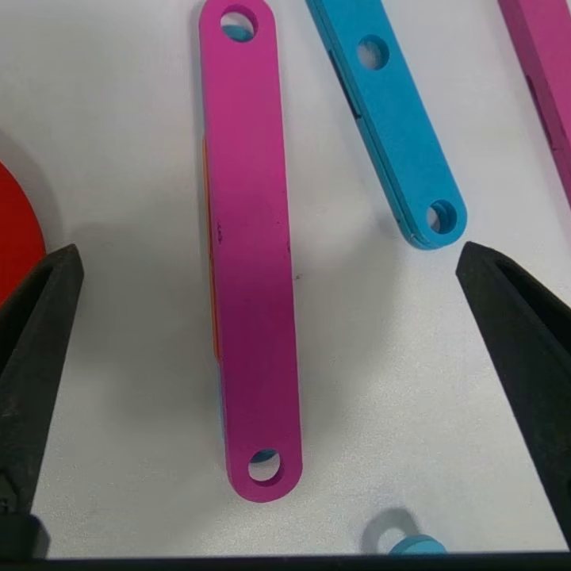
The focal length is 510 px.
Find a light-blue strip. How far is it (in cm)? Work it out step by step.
Pixel: (395, 126)
Opposite edges: (359, 129), (423, 103)
Size in pixels = √((423 − 359)² + (129 − 103)²) = 69 px
Actual size ≈ 1.9 cm
Distance = focal length × actual size ÷ size in pixels = 510 × 1.9 ÷ 69 = 14.0 cm
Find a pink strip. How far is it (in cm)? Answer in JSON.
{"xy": [253, 239], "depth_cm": 12.9}
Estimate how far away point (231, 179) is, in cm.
12.8
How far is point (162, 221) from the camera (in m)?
0.133
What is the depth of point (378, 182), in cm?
14.9
